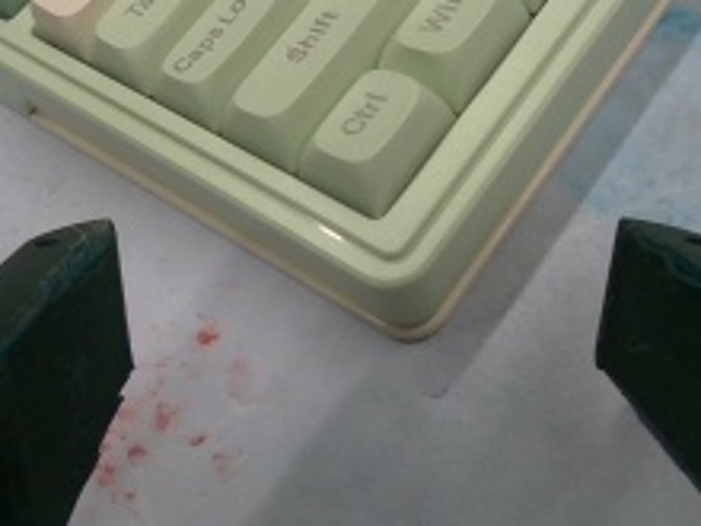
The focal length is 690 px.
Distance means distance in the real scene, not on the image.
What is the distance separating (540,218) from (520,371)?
30mm

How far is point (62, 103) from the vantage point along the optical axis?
14.8 cm

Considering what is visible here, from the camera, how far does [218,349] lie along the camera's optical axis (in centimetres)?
13.5

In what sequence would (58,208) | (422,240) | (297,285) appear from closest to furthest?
(422,240)
(297,285)
(58,208)

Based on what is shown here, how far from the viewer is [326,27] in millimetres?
125

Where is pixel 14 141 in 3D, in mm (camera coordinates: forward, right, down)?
(181, -88, -32)

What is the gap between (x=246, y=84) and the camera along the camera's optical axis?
0.404 ft

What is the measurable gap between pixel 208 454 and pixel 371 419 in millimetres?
31

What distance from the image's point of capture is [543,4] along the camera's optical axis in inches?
4.91

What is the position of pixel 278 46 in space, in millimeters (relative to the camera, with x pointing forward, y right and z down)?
(126, -13, -38)

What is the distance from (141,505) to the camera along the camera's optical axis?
0.407 ft

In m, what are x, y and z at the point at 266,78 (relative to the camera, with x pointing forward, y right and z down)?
(0.123, -0.015, -0.032)

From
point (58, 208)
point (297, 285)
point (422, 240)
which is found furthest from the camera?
point (58, 208)

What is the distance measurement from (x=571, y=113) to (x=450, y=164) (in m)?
0.030

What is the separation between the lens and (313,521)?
0.115 meters

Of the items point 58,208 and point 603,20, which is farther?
point 58,208

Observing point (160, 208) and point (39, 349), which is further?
point (160, 208)

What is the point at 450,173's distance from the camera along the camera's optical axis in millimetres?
113

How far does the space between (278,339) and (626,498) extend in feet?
0.217

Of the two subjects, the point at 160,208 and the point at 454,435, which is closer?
the point at 454,435

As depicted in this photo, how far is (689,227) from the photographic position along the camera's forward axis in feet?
0.396

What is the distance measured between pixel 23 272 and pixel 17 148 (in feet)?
0.354
